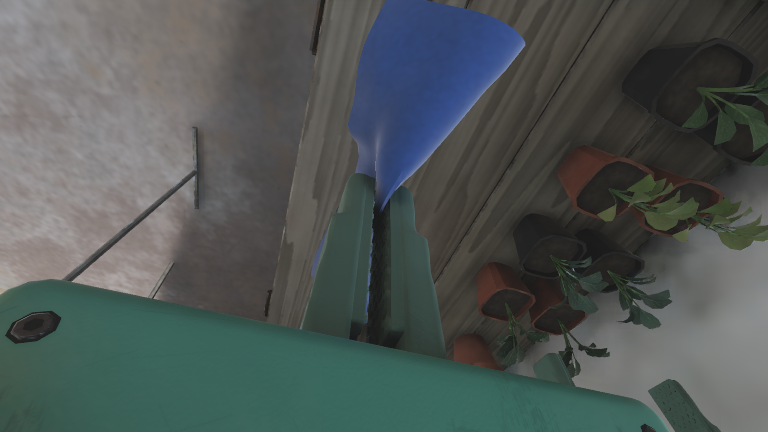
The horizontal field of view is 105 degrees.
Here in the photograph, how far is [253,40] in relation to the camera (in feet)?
3.64

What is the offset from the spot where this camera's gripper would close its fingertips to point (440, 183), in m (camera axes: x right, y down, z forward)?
(0.093, -0.034, 0.326)

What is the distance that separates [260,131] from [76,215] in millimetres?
1174

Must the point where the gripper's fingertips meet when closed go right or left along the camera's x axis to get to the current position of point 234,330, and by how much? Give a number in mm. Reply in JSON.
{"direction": "left", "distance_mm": 18}

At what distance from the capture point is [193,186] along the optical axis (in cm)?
146.9

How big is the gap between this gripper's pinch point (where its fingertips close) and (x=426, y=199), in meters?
0.35

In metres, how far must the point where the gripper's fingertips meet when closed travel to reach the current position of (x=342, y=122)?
0.30

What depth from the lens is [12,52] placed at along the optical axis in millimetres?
1142

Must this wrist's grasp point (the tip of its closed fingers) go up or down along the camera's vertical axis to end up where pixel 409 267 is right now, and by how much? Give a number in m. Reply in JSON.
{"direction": "down", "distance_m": 0.032}

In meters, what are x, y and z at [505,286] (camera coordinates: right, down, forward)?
(0.202, 0.117, 0.498)

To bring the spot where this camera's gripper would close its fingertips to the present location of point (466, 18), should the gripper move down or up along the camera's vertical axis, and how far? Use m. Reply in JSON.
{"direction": "up", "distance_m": 0.047}

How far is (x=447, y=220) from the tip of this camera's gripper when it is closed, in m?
0.39

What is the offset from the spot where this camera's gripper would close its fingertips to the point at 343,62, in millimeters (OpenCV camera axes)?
(-47, -176, 230)

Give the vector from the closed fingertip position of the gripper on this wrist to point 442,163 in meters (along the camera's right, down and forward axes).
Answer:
(0.092, -0.063, 0.307)

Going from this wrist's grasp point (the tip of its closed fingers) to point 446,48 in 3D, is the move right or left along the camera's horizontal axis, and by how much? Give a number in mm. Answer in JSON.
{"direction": "right", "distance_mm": 24}

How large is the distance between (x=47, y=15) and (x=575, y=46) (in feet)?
5.53

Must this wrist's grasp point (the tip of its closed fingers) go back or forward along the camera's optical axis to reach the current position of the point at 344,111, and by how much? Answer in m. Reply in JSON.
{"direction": "forward", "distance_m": 0.265}

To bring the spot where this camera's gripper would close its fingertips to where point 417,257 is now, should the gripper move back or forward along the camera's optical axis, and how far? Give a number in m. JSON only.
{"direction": "back", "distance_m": 0.055}

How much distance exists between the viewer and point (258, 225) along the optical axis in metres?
1.60

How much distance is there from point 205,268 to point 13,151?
3.195 feet
